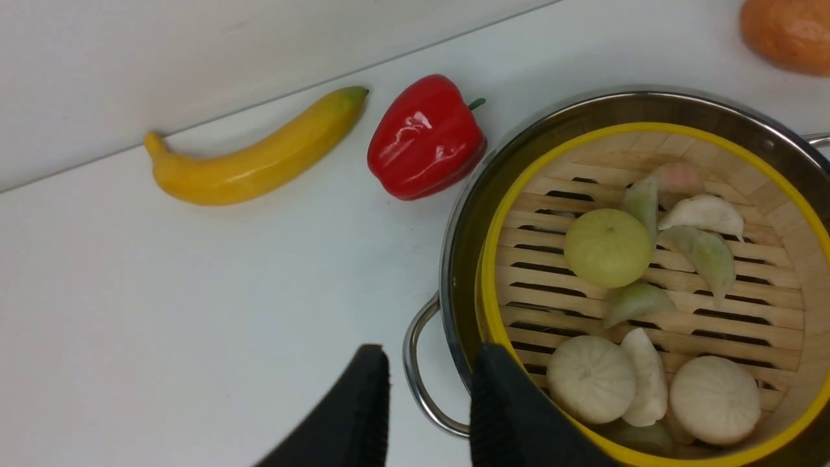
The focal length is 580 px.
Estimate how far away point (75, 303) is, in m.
0.462
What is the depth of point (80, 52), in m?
0.391
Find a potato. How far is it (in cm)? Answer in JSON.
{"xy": [785, 24], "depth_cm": 44.2}
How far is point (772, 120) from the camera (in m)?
0.390
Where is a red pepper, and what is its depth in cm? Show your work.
Pixel: (428, 146)
Opposite edges: (396, 197), (459, 91)
Apparent span = sqrt((459 - 396)^2 + (197 - 91)^2) = 123 px
Physical span: about 8.9 cm
Distance from the camera = focal length * physical span / apparent span = 580 * 8.9 / 123 = 42.0 cm
